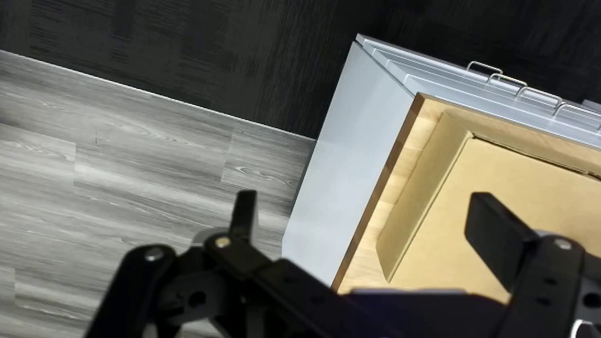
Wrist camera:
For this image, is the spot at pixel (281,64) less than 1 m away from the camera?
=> no
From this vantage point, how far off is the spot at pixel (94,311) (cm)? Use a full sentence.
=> In camera coordinates, the spot at pixel (94,311) has a depth of 177.0 cm.
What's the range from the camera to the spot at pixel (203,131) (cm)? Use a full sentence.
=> In camera coordinates, the spot at pixel (203,131) has a depth of 140.0 cm.
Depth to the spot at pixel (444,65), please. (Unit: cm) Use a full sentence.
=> Seen from the camera, the spot at pixel (444,65) lies at a depth of 104.2 cm.
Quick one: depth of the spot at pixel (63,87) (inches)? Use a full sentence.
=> The range from the camera to the spot at pixel (63,87) is 51.7 in.
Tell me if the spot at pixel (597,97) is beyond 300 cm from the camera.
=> no
